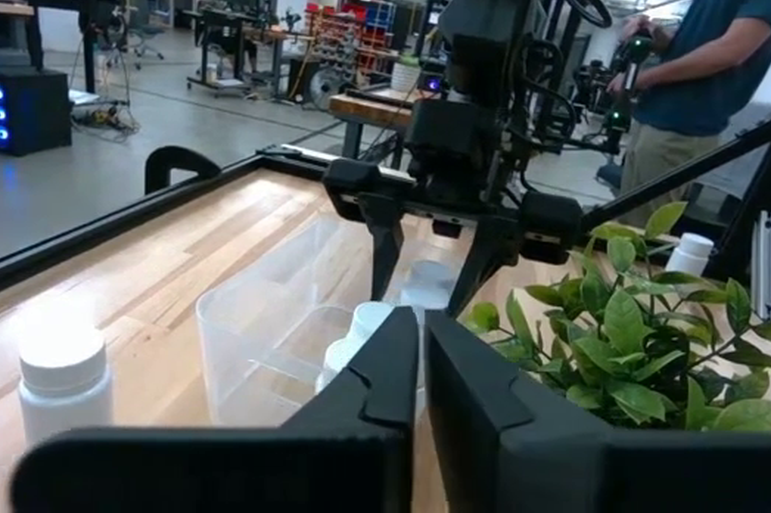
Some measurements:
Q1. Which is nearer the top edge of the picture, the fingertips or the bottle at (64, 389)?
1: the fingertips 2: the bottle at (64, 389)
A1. 1

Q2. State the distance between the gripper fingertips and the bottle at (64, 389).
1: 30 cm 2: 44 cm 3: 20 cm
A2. 3

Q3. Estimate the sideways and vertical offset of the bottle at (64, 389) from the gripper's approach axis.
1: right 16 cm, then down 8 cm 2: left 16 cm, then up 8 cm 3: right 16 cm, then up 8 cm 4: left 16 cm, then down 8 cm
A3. 4

